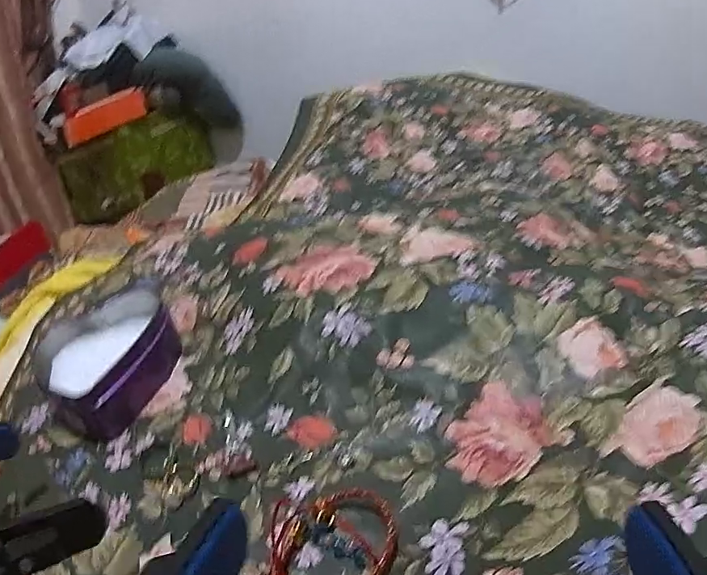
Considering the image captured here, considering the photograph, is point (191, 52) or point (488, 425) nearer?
point (488, 425)

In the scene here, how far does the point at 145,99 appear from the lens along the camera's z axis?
1486mm

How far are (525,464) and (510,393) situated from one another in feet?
0.146

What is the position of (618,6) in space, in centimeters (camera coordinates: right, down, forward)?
(69.7, -84.8, 112.0)

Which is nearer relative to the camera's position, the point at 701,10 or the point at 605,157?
the point at 605,157

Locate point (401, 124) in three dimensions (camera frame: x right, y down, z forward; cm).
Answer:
(6.6, -24.9, 73.3)

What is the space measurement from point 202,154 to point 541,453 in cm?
184.7

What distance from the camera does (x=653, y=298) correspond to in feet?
0.810

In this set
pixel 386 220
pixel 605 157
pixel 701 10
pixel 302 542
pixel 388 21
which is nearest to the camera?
pixel 302 542

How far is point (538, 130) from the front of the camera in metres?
0.700

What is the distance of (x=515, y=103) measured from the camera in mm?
770

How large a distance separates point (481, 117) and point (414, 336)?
612 mm

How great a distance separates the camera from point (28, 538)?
0.377 feet

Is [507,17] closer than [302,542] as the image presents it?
No

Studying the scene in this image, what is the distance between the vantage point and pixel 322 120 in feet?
2.455

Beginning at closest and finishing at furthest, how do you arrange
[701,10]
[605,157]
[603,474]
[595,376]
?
1. [603,474]
2. [595,376]
3. [605,157]
4. [701,10]

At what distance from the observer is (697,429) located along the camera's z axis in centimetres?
14.2

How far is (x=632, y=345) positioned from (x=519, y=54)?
1.370m

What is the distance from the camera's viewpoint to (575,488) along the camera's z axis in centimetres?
15.3

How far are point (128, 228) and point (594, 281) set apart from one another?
1060mm

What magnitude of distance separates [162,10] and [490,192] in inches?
70.28

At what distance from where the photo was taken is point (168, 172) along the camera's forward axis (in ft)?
5.385

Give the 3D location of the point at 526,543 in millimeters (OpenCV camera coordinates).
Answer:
(57, 85, 144)
